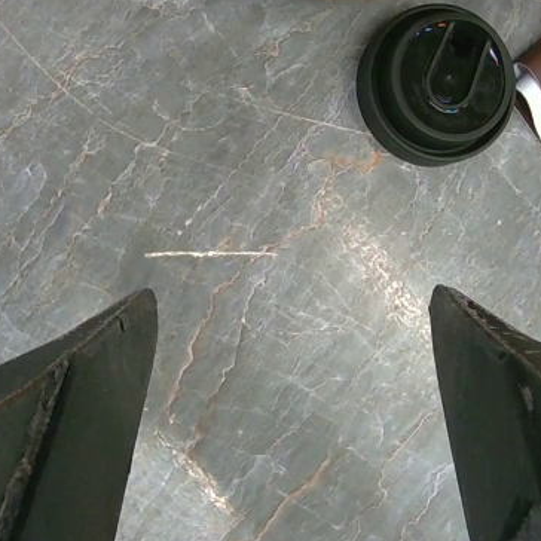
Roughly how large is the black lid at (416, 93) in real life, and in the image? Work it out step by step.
True size: about 8.6 cm
Edges: (365, 120), (506, 49)
Size in the image = sqrt((506 - 365)^2 + (120 - 49)^2) = 158 px
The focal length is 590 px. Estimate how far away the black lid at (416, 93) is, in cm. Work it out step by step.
Distance from the camera = focal length * true size / size in the image = 590 * 8.6 / 158 = 32.1 cm
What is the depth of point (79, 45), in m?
0.299
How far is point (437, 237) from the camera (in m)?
0.343
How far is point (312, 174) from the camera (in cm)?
32.6
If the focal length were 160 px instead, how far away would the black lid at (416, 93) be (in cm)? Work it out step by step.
Distance from the camera = focal length * true size / size in the image = 160 * 8.6 / 158 = 8.7 cm
